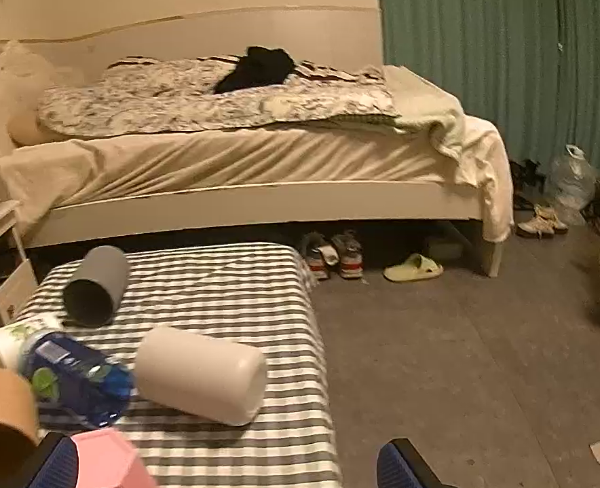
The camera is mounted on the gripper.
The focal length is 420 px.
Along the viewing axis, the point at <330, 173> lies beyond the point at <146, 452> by 1.08 meters.
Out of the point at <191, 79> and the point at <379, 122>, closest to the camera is the point at <379, 122>.
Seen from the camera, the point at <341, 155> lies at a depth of 1.35 meters.
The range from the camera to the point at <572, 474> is 0.75 meters.
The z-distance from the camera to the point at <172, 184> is 1.33 meters.
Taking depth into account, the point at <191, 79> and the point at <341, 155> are 0.89 meters apart.
